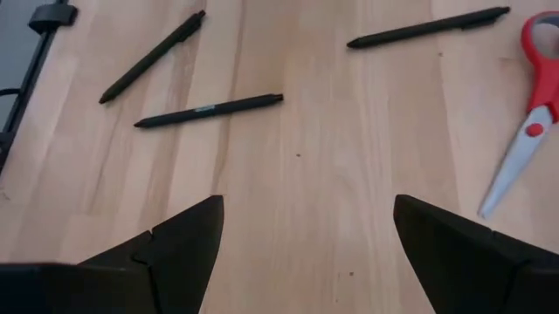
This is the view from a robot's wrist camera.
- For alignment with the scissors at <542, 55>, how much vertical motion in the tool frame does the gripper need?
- up: 2.1 in
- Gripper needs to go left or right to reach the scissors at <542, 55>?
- right
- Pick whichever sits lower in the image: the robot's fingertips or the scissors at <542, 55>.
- the robot's fingertips
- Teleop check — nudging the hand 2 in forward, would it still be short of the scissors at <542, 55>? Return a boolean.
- true
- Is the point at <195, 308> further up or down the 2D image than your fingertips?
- down
